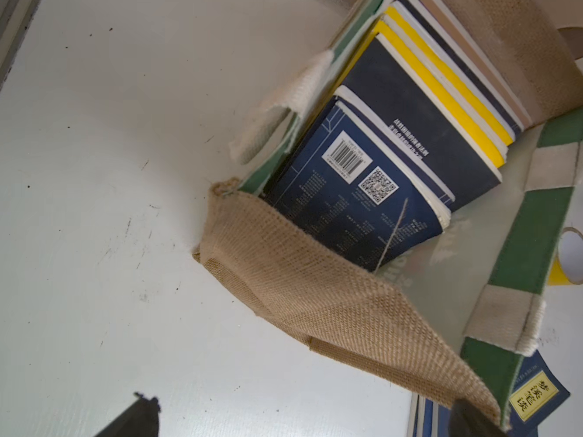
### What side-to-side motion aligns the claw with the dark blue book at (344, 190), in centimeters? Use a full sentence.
The left/right gap between the gripper fingers and the dark blue book at (344, 190) measures 3.6 centimeters to the right.

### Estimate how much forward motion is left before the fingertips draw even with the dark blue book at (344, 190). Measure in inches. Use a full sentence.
To be level with the dark blue book at (344, 190), the gripper must still advance 7.4 inches.

